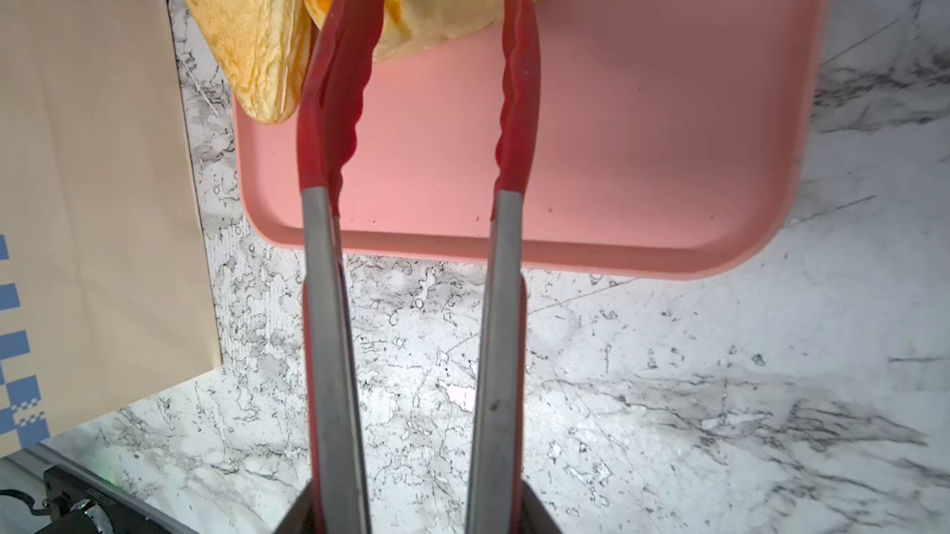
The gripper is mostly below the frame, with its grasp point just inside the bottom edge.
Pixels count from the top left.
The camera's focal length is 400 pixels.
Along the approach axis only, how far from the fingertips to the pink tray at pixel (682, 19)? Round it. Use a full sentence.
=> The axial distance from the jaws to the pink tray at pixel (682, 19) is 12 centimetres.
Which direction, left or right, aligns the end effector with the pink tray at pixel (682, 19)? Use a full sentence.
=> In this image, the pink tray at pixel (682, 19) sits on the gripper's right.
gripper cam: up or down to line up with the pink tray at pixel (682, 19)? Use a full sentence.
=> Judging by the wrist camera, the tool tip reaches alignment with the pink tray at pixel (682, 19) by moving up.
